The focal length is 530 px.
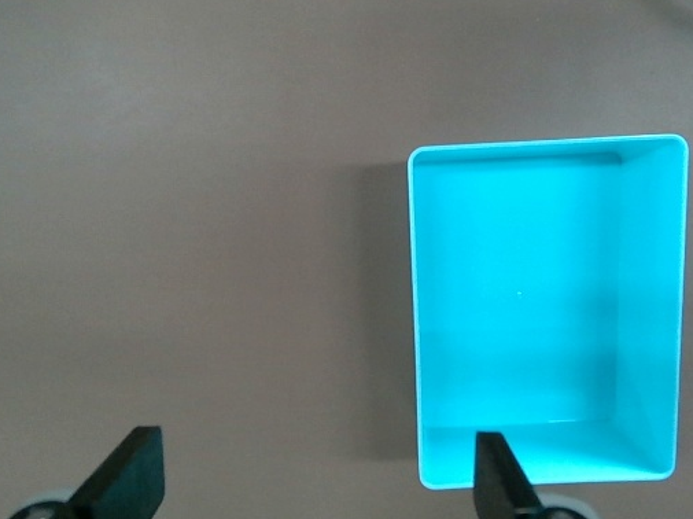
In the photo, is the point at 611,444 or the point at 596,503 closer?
the point at 611,444

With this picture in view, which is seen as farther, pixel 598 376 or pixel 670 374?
pixel 598 376

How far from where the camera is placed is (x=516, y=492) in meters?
0.116

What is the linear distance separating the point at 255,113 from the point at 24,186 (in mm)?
267

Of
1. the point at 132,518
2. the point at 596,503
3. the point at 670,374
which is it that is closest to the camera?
the point at 132,518

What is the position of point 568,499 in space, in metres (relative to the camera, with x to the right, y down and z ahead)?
(0.259, 0.279, 0.615)

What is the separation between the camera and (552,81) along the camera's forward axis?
0.540 metres

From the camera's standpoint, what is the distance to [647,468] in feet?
1.671

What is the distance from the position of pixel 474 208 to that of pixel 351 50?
0.208 m

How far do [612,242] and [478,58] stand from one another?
24.3 cm

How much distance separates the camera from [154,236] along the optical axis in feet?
1.911

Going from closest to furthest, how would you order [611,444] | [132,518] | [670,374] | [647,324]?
[132,518] < [670,374] < [647,324] < [611,444]

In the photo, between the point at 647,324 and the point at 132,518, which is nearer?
the point at 132,518

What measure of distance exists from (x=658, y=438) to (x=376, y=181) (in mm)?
381

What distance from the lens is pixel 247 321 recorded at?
59.5 cm

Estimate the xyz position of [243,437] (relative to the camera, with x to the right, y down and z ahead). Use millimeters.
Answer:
(-118, 204, 618)

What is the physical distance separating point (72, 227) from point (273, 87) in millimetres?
269

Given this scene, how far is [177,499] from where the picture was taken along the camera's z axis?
63.4cm

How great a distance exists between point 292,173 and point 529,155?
0.804ft

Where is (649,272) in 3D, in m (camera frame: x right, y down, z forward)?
(0.299, 0.013, 0.514)

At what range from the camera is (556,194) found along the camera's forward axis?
556 mm

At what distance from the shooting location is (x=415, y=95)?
548 millimetres

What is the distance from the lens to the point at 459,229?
22.31 inches
